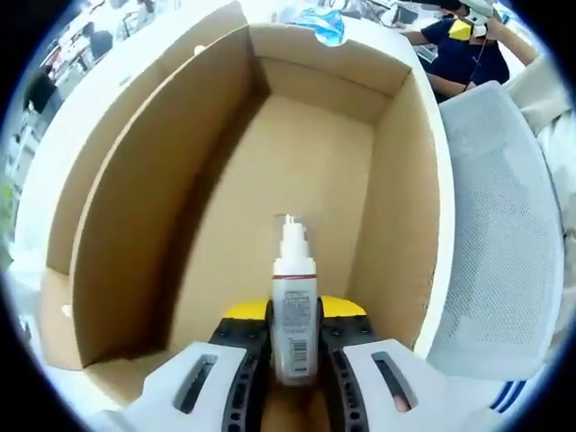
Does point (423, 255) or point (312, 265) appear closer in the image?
point (423, 255)

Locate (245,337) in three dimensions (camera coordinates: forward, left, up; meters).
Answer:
(0.066, 0.021, -0.051)

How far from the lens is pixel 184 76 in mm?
81

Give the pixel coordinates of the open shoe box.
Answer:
[118, 207]

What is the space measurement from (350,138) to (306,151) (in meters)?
0.05

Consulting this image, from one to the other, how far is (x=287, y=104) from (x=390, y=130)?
0.360ft

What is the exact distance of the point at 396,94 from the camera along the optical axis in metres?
0.14

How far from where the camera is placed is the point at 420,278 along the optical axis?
64 millimetres

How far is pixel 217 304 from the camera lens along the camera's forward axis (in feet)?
0.41

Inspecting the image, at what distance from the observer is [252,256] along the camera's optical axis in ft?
0.45

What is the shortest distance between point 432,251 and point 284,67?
0.19m

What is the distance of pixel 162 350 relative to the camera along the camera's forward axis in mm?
102

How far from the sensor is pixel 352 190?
163 mm

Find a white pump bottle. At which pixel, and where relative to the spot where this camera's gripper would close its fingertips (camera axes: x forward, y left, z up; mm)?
(294,301), offset (-20, -2, -1)

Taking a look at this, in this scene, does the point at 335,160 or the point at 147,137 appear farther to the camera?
the point at 335,160

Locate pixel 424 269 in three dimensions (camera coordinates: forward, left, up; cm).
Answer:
(6.4, -5.4, -2.3)

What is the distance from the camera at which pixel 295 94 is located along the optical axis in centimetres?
17.9

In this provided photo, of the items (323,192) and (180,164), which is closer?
(180,164)

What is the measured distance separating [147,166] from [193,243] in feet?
0.23
